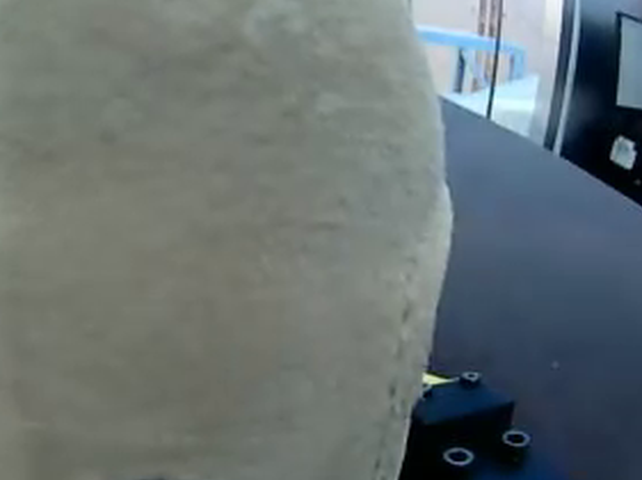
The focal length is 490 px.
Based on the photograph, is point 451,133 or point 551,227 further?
point 451,133

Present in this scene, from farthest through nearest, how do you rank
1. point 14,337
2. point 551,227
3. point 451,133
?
point 451,133 → point 551,227 → point 14,337

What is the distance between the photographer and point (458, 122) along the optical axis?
1.714 ft

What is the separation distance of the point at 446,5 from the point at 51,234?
446.7 cm

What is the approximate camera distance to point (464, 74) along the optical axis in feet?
8.624

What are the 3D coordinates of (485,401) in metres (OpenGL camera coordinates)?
(0.033, -0.030, -0.085)

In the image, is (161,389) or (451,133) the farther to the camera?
(451,133)

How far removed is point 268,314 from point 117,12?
0.029 meters

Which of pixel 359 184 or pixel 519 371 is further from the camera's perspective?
pixel 519 371

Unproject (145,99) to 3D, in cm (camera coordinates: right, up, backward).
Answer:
(-1.4, 1.1, -3.6)

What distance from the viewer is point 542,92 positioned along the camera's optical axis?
1725 millimetres

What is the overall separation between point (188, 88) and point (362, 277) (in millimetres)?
24

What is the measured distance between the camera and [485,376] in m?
0.167

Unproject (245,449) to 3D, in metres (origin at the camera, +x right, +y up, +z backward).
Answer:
(-0.006, -0.021, -0.045)

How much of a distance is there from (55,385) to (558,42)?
1.956m

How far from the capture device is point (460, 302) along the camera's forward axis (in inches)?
8.20

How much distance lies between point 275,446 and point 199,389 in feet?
0.035

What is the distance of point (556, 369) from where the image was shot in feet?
0.571

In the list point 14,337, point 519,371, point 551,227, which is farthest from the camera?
point 551,227

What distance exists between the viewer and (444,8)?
3.885 m

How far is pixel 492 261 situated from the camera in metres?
0.246

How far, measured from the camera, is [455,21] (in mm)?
3800

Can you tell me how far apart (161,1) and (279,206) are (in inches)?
0.80
